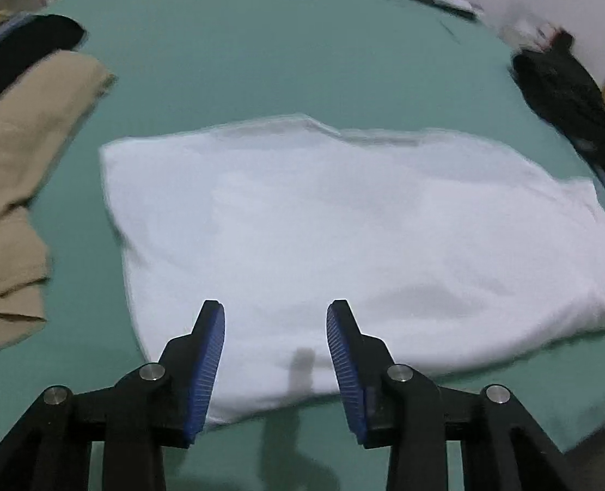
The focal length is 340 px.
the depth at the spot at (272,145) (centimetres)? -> 26.0 centimetres
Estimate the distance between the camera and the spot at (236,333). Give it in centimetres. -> 16.4 centimetres
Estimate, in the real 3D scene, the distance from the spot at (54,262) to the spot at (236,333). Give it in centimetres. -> 12.5 centimetres
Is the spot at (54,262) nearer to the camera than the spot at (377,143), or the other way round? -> the spot at (54,262)
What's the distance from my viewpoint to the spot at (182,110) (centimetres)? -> 27.9 centimetres
